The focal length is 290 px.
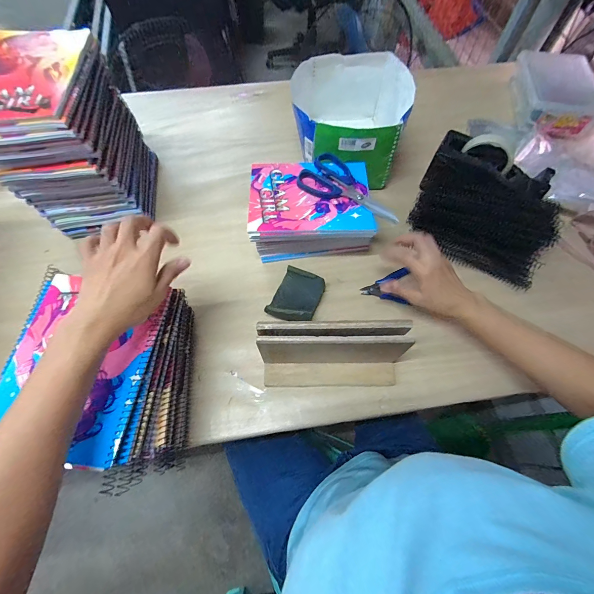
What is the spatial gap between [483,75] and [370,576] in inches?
54.86

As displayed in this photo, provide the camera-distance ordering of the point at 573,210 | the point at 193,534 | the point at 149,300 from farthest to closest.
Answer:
the point at 193,534
the point at 573,210
the point at 149,300

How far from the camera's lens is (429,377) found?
460 millimetres

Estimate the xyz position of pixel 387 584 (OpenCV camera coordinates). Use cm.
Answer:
(5.7, 18.0, 18.2)

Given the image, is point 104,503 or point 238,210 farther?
point 104,503

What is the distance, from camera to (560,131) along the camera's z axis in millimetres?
674

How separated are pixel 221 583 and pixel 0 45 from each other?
154.6cm

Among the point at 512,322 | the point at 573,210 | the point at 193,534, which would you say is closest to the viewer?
the point at 512,322

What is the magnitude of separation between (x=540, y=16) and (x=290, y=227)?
3.255 ft

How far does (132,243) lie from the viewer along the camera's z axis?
31.3cm

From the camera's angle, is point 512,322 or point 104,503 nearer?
point 512,322

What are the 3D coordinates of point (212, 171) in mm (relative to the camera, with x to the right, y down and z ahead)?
(-187, -276, 641)

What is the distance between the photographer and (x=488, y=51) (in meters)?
1.006

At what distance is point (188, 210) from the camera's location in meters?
0.599

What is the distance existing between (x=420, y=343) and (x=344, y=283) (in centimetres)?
16.0

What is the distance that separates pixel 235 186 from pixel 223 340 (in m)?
0.332

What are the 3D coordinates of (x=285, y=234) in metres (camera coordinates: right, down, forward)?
(-0.019, -0.099, 0.458)

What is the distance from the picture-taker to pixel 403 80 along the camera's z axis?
0.570 m

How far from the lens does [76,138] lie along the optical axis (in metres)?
0.382

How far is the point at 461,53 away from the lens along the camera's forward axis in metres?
1.157

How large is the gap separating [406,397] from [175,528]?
1.188m

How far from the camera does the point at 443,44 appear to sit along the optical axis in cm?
127.3

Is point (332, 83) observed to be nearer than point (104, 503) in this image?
Yes
